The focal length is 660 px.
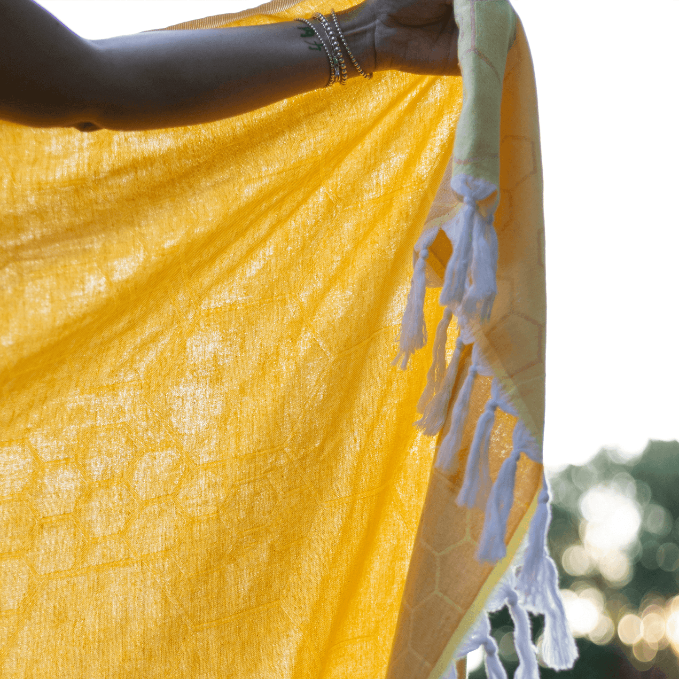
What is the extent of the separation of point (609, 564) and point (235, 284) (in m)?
12.3

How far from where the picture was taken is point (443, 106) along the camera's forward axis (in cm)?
95

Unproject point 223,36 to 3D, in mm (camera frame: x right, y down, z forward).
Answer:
(-141, -369, 805)

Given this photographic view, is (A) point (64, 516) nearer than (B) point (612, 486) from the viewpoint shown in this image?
Yes

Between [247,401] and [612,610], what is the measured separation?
11.9 m

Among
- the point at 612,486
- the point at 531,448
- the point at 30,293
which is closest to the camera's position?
the point at 531,448

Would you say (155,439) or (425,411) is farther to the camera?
(155,439)

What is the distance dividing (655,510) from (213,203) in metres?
12.9

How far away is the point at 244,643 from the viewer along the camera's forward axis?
2.82 ft

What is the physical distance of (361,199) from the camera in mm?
965

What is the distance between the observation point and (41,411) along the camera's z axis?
2.74 feet

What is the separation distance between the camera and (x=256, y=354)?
0.92m

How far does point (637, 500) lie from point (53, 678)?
12.9 metres

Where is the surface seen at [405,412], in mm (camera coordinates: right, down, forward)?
(94, 103, 935)

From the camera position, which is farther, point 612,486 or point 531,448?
point 612,486

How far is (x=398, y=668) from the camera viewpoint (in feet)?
2.47

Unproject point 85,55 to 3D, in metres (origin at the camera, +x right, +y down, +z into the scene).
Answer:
(-0.28, -0.31, 0.72)

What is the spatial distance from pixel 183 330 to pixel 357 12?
47cm

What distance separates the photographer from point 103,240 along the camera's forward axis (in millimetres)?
870

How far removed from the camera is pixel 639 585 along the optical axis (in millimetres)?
11086

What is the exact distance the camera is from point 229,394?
908mm

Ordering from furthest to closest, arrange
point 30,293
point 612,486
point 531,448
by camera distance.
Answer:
point 612,486 > point 30,293 > point 531,448

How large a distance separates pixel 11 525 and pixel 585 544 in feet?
40.8
